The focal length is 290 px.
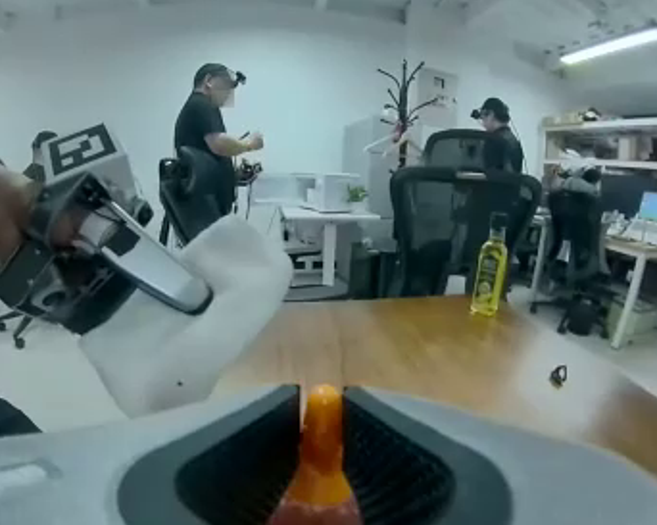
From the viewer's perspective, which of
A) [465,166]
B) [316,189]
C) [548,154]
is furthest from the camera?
[548,154]

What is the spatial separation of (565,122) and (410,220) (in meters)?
3.396

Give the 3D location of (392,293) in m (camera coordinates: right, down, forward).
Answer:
(0.264, 0.127, 1.178)

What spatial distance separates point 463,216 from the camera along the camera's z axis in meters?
0.927

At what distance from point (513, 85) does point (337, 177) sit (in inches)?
115.31

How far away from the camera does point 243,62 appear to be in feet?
7.864

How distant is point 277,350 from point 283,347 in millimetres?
14

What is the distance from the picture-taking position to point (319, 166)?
2.774 metres

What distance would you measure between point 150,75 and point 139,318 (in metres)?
3.233

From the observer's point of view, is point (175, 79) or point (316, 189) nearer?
point (316, 189)

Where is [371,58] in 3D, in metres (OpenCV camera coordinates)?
(0.458, -2.098, 2.585)

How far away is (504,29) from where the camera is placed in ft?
8.338

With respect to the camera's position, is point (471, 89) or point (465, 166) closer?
point (465, 166)

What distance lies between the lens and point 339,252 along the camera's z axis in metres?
2.432

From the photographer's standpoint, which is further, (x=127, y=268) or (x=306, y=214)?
(x=306, y=214)

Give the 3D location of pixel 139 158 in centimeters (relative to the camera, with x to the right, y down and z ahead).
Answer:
(-185.9, -99.9, 243.4)

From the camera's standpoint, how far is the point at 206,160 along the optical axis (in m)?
0.995

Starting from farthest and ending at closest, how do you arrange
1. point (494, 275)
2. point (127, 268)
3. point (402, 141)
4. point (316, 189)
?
point (316, 189), point (402, 141), point (494, 275), point (127, 268)

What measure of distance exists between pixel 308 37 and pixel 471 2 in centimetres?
176.9

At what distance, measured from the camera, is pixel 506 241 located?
0.921 m

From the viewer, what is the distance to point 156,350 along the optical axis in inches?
6.25

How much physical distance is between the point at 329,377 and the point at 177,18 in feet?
11.455

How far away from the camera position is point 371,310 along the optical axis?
572 mm
